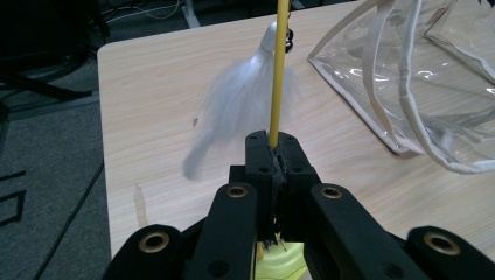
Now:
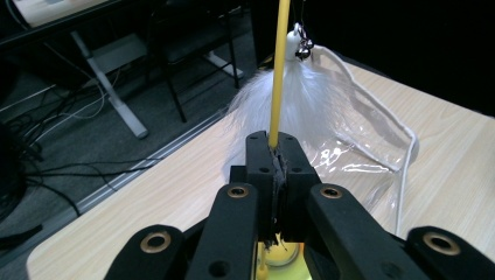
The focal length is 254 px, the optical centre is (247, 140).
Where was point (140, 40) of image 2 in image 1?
out of view
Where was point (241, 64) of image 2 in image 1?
hidden
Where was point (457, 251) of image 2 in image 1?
on the gripper
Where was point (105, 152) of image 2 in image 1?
hidden
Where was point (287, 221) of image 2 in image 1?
on the gripper
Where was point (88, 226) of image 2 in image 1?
[161, 43]
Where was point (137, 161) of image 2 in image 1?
hidden
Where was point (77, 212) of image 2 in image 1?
hidden
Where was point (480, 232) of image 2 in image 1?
out of view
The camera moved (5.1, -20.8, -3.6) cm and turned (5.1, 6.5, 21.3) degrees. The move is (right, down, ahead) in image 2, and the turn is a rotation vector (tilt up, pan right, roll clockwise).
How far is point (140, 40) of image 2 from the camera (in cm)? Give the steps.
In image 1: out of view, so can't triangulate
Depth ~ 158.2 cm
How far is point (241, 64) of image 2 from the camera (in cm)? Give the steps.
In image 1: hidden, so can't triangulate
Depth ~ 187.6 cm
